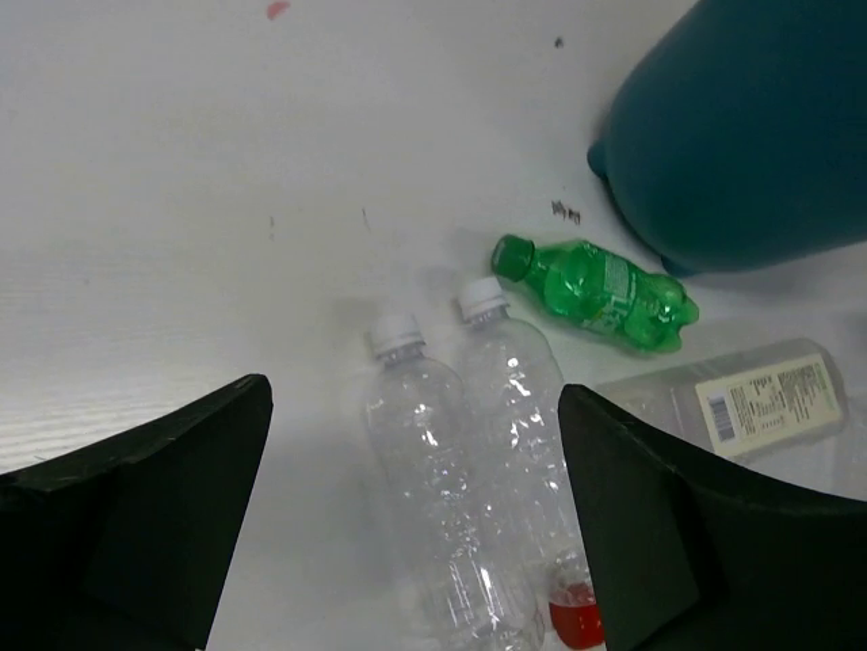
Keeping the camera still, which direction would the white label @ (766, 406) have to move to be centred left-to-right in the image? Choose left or right.
1. left
2. right
Answer: 1.
Tell me whether the green bottle is left or right of the white label in the image.
1. left
2. right
Answer: 1.
Do you think the green bottle is narrow enough for the gripper fingers if they open to 0.02 meters?
1. Yes
2. No
Answer: 2.
Relative to where the white label is in the frame, is the green bottle up or down?
1. up
2. down
Answer: 1.
